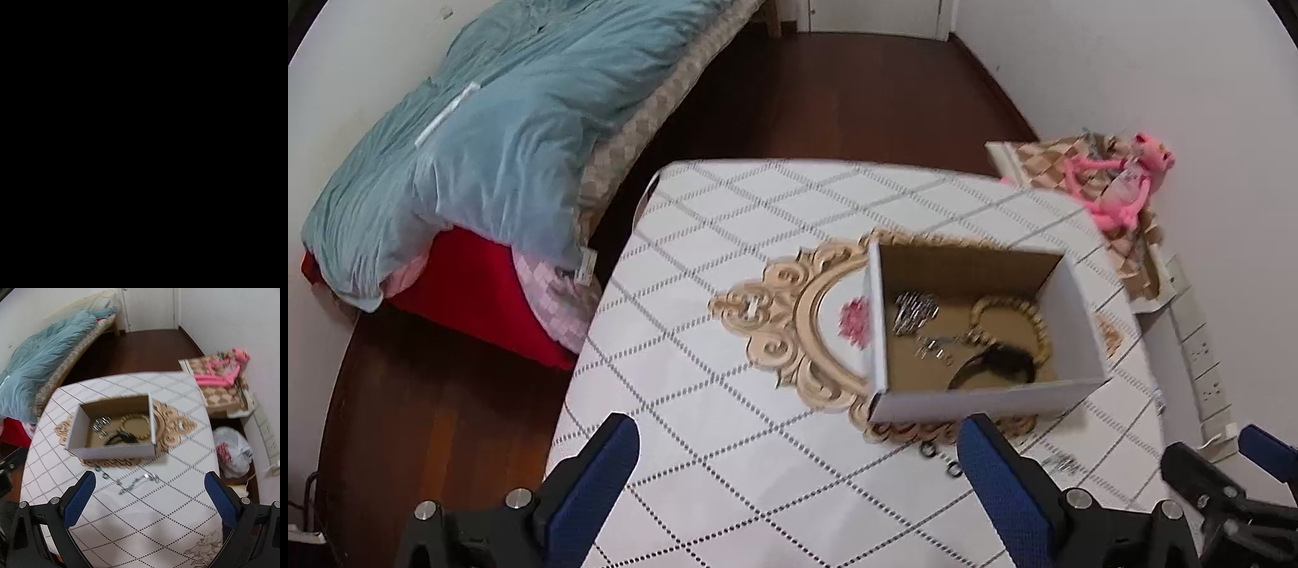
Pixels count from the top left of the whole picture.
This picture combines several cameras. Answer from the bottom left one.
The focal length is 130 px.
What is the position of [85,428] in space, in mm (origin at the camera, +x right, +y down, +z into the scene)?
(-141, 1, 322)

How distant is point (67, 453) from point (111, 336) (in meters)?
2.376

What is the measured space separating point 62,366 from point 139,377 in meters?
0.572

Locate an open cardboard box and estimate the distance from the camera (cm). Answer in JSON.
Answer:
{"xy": [112, 453], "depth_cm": 25.2}

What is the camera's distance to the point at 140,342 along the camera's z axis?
1577 millimetres

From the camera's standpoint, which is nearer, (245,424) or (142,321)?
(245,424)

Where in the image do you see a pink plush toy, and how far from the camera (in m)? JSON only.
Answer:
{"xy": [226, 372], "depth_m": 0.607}

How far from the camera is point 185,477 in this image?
24.5cm

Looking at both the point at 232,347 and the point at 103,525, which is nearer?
the point at 103,525

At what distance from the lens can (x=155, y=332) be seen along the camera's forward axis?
5.845 feet

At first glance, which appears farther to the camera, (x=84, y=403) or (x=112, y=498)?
(x=84, y=403)

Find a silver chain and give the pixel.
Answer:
[101,423]

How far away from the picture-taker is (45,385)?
0.548 meters

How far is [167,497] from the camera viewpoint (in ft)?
0.752

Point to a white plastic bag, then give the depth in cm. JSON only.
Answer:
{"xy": [235, 451], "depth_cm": 48.9}

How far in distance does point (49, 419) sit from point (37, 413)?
0.209 meters

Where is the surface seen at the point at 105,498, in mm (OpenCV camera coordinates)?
(-75, 147, 244)

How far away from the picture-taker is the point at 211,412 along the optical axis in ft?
2.009

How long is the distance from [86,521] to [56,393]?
0.491 metres

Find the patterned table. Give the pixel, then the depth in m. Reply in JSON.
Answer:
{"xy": [151, 514], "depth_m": 0.216}

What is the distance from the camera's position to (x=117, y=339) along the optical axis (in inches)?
69.25

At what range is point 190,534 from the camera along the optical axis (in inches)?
7.08

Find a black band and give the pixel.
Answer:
(125,438)
